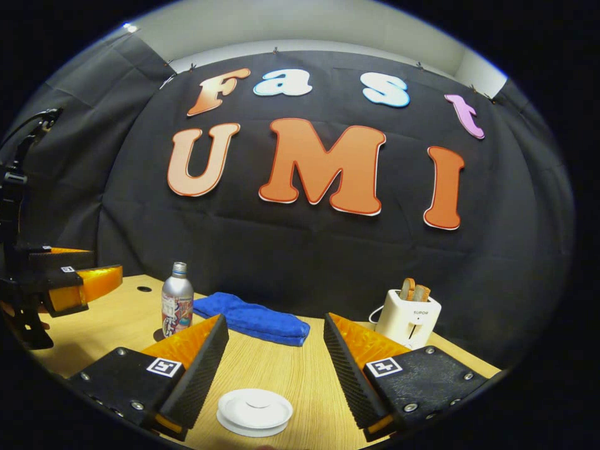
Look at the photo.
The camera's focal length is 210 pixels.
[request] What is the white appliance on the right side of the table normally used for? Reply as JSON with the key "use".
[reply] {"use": "toasting slices of bread"}
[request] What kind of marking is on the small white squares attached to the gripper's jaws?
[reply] They carry black, blocky square marker patterns.
[request] What's the depth of the bottle at pixel (177, 305) in this frame?
[reply] roughly 29.3 cm
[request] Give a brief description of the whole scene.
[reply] A fisheye view shows a gripper with black and orange jaws over a wooden table holding a bottle, a blue cloth, a toaster with bread in it and a round white item. Behind the table, a black curtain displays large colourful letters spelling "Fast UMI", and another gripper-like device is visible on the left.
[request] Report the depth value at the white toaster at pixel (408, 317).
[reply] roughly 34.5 cm
[request] Range to the folded blue towel at pixel (251, 320)?
[reply] roughly 46.7 cm
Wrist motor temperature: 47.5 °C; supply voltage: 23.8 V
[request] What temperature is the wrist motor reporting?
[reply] The wrist motor is reporting 47.5 °C.
